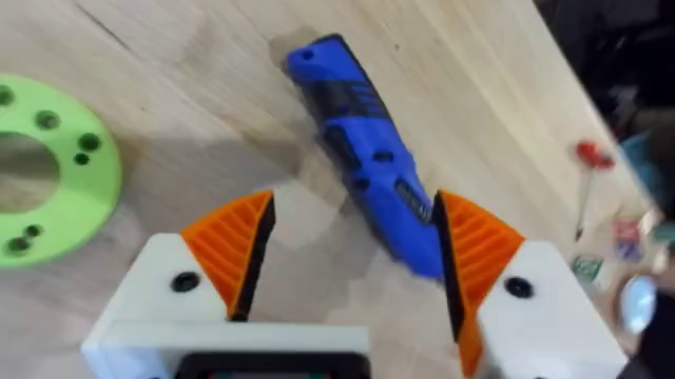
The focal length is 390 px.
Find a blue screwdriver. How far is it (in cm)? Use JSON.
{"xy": [369, 174], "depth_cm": 26.3}
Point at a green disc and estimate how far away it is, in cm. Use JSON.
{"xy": [37, 179], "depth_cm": 19.5}
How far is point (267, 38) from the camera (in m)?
0.254
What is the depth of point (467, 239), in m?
0.147
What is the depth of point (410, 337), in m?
0.338
